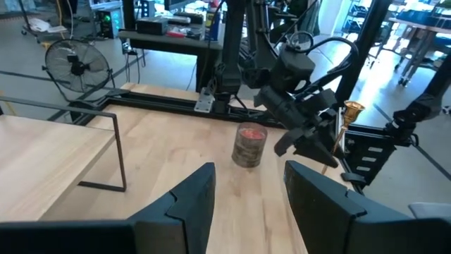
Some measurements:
Q1. Lateral avoidance of the gold candlestick at column 354, row 108: which direction should the gripper move?
A1. Left

Q2. Would shifting the gold stem at column 343, row 129 to the right be the way to align it with the stationary gripper? True or false?
A2. False

